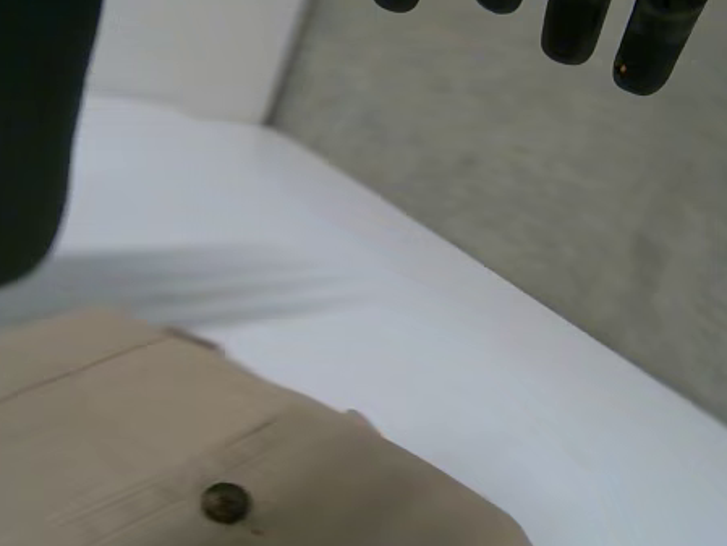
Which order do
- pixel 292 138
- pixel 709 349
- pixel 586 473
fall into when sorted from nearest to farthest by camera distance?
pixel 586 473 < pixel 709 349 < pixel 292 138

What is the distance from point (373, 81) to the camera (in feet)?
2.852

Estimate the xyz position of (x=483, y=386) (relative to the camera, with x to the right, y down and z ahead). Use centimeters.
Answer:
(9.4, 8.8, 50.5)

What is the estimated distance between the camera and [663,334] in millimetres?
651

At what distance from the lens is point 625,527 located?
40.3 centimetres

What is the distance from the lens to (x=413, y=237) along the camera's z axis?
78.0cm

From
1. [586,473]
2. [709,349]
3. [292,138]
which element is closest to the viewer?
[586,473]

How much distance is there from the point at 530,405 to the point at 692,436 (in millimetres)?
175

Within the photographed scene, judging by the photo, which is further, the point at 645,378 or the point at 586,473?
the point at 645,378

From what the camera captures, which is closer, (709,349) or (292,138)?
(709,349)

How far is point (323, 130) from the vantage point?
93.8 cm

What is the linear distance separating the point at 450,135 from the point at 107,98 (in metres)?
0.450

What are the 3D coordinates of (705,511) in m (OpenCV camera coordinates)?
(0.243, 0.169, 0.456)

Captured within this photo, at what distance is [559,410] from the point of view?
513 mm

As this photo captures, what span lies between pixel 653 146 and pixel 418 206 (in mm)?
299

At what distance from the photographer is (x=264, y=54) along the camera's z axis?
0.934 metres

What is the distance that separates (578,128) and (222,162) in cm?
42.5

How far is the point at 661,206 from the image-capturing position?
0.642 meters

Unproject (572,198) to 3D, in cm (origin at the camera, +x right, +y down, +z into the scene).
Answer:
(23.2, -8.3, 70.2)

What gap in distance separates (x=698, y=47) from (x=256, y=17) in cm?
57.9

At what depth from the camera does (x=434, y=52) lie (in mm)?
803

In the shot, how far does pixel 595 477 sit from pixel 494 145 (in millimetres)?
431

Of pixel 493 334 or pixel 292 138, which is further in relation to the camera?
pixel 292 138
